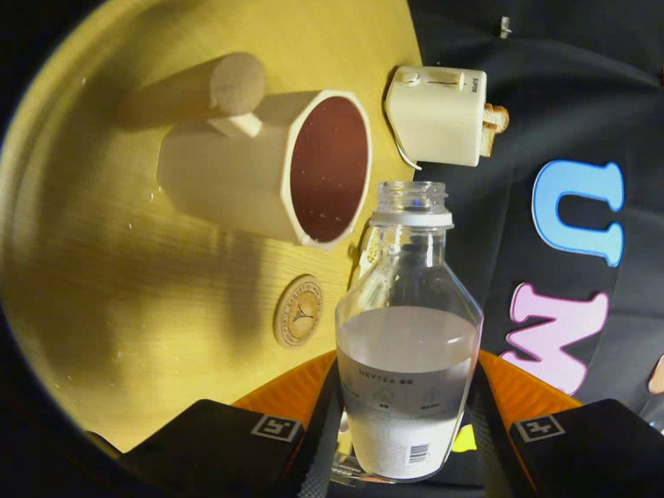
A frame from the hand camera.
**Find the round tan coaster. Give the pixel, then the depth in cm. Write missing for anything that's not in the picture.**
[298, 311], 27.8 cm

**What distance is the cream toaster from the camera at in cm? Answer in a sentence. Write missing for anything that's not in the picture.**
The image puts the cream toaster at a depth of 37.2 cm.

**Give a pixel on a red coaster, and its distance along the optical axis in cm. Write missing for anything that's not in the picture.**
missing

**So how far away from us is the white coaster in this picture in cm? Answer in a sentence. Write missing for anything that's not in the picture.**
missing

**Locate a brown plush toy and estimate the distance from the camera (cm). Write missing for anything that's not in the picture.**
missing

**Please tell me the depth of the spot at [453, 259] as seen from the camera. Give it in cm. Answer in a sentence.**
The spot at [453, 259] is at a depth of 67.5 cm.

**The spot at [179, 207] is how far from the camera in cm? Answer in a sentence.**
Along the camera's viewing axis, the spot at [179, 207] is 15.8 cm out.

**The cream cup seen at [282, 167] and the spot at [440, 83]: distance in cm? Answer in a sentence. Write missing for anything that's not in the picture.**
The distance of the cream cup seen at [282, 167] from the spot at [440, 83] is about 40.7 cm.

